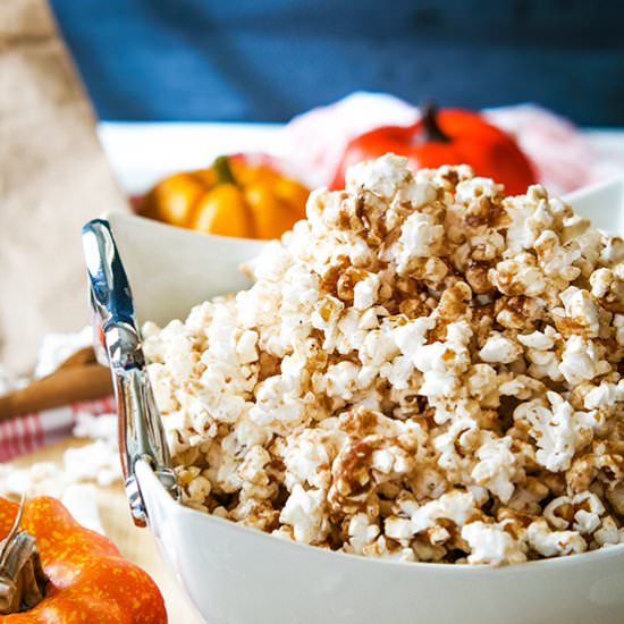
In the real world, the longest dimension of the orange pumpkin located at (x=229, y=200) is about 8.5 cm.
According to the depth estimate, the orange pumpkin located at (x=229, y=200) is 83.9 cm from the camera.
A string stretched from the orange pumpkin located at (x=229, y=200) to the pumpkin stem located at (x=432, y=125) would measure 12.6 cm.
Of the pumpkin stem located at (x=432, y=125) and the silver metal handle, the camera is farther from the pumpkin stem.
